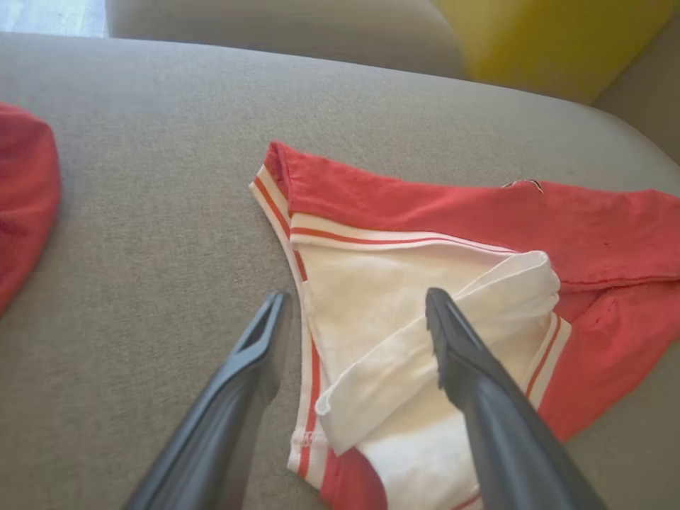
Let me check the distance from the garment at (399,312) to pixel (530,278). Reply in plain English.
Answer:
Straight line: 6.8 centimetres.
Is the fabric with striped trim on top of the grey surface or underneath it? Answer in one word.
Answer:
On
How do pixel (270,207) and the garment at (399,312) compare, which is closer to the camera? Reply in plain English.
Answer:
That's the garment at (399,312).
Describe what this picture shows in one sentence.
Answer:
Two dark gripper fingers point toward a rumpled red and cream piece of clothing with striped trim on a grey upholstered surface, with more red fabric at the left edge and something yellow in the background.
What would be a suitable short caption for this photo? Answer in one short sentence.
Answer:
A robot gripper hovers over a crumpled red and cream garment.
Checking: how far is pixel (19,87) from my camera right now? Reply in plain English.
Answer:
20.5 centimetres or so.
